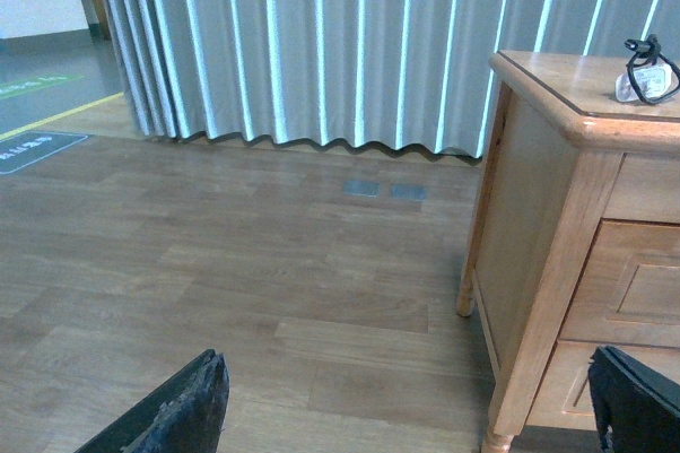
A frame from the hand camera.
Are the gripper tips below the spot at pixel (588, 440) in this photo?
no

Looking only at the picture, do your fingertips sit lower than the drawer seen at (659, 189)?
yes

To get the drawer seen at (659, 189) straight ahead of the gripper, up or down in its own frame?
down

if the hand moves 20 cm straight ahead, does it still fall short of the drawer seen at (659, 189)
yes

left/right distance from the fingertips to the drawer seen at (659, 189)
right: 25.8 cm

